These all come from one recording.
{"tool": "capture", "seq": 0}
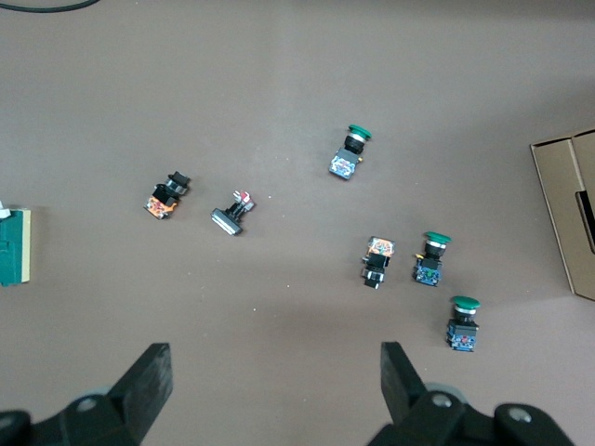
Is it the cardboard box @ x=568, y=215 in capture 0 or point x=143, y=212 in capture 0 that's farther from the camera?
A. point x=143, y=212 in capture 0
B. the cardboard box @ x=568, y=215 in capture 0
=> A. point x=143, y=212 in capture 0
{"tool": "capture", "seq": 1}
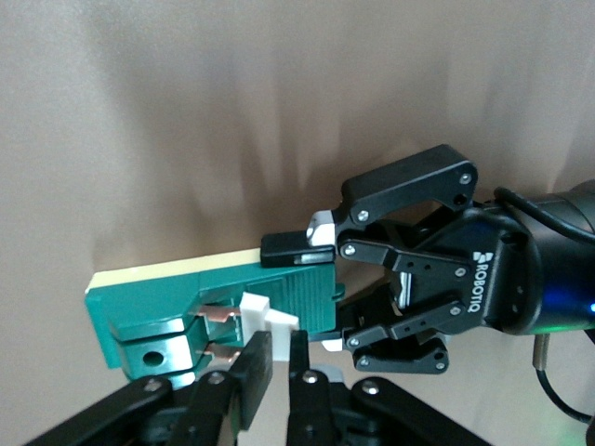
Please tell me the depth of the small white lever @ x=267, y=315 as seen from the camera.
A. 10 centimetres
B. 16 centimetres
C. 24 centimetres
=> B. 16 centimetres
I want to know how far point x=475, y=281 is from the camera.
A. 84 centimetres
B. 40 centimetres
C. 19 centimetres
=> C. 19 centimetres
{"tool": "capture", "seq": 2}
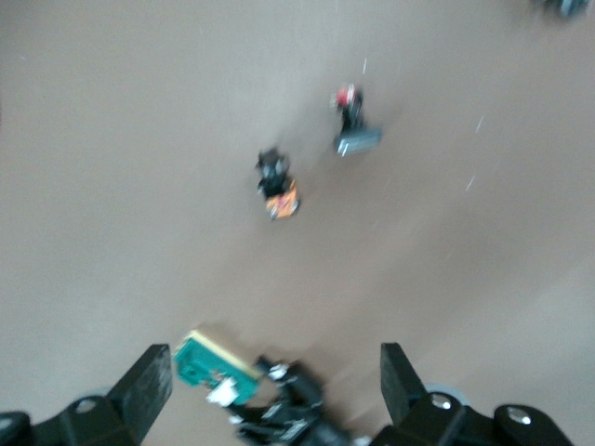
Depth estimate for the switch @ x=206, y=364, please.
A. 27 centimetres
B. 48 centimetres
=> B. 48 centimetres
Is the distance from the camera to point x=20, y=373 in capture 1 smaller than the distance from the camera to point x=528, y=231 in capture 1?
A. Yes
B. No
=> B. No
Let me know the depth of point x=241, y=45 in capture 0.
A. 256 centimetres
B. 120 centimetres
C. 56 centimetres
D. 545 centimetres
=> C. 56 centimetres
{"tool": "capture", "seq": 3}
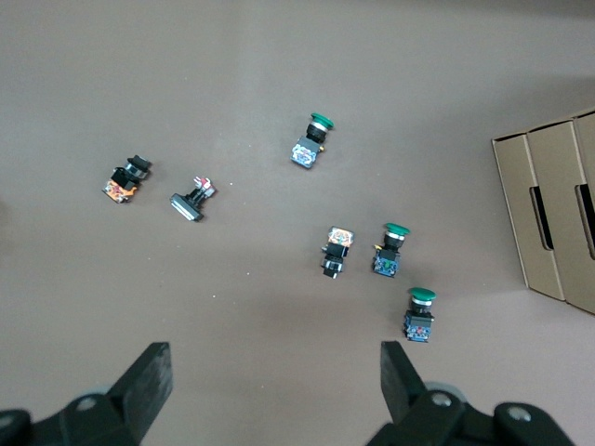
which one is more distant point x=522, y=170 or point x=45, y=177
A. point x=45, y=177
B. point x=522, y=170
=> A. point x=45, y=177
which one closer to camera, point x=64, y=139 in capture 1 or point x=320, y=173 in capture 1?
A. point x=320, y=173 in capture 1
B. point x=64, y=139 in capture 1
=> B. point x=64, y=139 in capture 1
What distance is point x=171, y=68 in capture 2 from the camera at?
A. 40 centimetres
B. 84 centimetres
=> A. 40 centimetres
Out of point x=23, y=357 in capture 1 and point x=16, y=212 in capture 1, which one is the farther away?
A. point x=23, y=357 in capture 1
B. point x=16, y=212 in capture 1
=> A. point x=23, y=357 in capture 1
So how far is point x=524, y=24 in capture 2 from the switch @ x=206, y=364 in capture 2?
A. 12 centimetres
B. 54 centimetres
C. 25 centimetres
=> B. 54 centimetres
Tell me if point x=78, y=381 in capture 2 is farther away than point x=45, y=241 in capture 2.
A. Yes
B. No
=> A. Yes
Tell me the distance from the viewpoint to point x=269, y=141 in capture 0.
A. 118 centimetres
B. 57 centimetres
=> B. 57 centimetres
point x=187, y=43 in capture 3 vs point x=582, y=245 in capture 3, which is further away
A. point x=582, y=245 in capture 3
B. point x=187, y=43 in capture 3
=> B. point x=187, y=43 in capture 3
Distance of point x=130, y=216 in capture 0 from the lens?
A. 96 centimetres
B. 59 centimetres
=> B. 59 centimetres
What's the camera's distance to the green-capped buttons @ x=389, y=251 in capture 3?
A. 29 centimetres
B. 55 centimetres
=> B. 55 centimetres
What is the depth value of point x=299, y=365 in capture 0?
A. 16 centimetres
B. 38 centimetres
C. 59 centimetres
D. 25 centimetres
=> C. 59 centimetres
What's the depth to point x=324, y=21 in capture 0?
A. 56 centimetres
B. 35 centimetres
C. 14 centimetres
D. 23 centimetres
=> A. 56 centimetres
